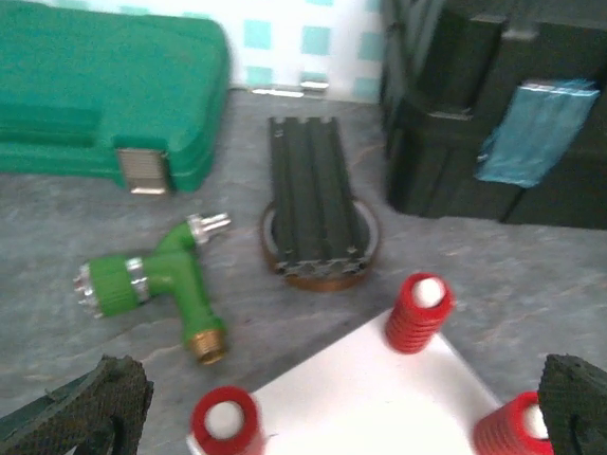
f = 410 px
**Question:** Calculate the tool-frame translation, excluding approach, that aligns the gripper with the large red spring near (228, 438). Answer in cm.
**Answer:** 5.1 cm left and 7.4 cm down

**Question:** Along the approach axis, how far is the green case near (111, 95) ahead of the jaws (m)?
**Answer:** 0.277 m

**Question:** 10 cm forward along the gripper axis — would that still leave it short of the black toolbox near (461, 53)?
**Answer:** Yep

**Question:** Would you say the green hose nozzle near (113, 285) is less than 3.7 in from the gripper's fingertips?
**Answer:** Nope

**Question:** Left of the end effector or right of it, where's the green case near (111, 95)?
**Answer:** Left

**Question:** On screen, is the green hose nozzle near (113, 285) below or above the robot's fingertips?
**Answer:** Above

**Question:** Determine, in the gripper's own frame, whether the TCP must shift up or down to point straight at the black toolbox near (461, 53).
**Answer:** Up

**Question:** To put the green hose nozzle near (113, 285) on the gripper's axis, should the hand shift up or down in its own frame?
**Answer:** Down

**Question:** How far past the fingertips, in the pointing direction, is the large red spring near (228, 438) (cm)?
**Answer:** 5.1 cm

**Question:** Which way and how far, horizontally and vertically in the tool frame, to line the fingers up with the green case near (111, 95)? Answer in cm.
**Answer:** 19.1 cm left and 4.4 cm up

